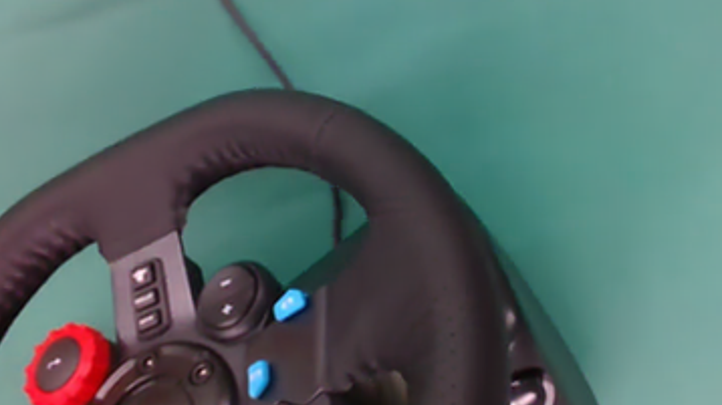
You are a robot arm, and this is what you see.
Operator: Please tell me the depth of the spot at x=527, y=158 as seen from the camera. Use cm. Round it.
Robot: About 48 cm.
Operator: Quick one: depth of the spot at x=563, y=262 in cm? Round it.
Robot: About 48 cm.
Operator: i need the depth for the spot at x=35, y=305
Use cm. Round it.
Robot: About 51 cm.
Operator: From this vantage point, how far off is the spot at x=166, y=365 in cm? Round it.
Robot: About 30 cm.
